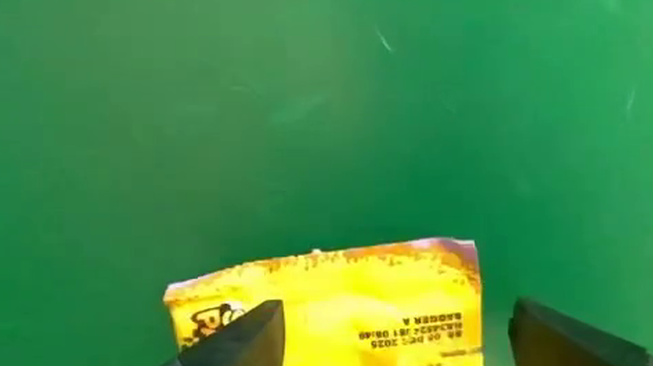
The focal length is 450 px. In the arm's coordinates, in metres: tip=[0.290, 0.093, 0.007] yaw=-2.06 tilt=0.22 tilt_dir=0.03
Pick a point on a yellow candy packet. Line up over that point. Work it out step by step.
Yellow candy packet: pixel (353, 352)
Going straight down, the gripper lands at: (403, 315)
Offset right in the image ≈ -0.012 m
Offset up in the image ≈ -0.010 m
Image right, in the arm's axes = (cos(yaw), sin(yaw)) = (cos(-2.06), sin(-2.06)) = (-0.470, -0.883)
Image up, in the arm's axes = (-sin(yaw), cos(yaw)) = (0.883, -0.470)
Move = offset right × image right + offset up × image up = -0.012 × (-0.470, -0.883) + (-0.010) × (0.883, -0.470) = (-0.003, 0.015) m
Target = tip + move = (0.290, 0.093) + (-0.003, 0.015) = (0.287, 0.108) m
Length of the move = √((-0.003)² + 0.015²) = 0.015 m
Lined up to begin with (within 0.02 m)? 0.015 < 0.02, so yes
